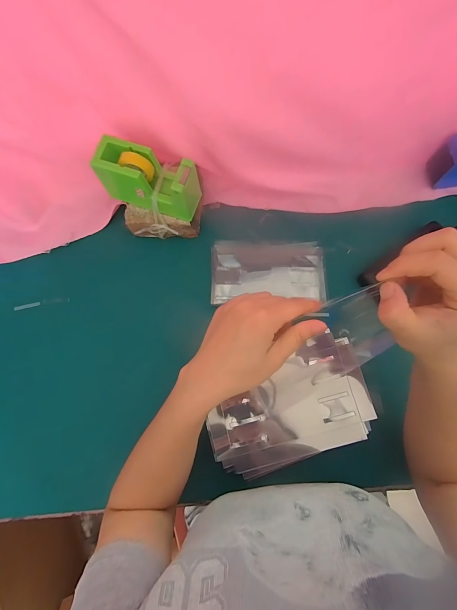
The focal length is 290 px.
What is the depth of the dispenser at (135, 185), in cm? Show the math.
Endpoints: (91, 160), (202, 195)
True size ≈ 15.9 cm
Size in the image = √((202 − 91)² + (195 − 160)²) = 116 px
Distance = focal length × true size ÷ size in the image = 290 × 15.9 ÷ 116 = 39.8 cm
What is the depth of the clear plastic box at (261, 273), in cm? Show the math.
Endpoints: (211, 273), (324, 273)
True size ≈ 17.8 cm
Size in the image = 324 − 211 = 113 px
Distance = focal length × true size ÷ size in the image = 290 × 17.8 ÷ 113 = 45.7 cm
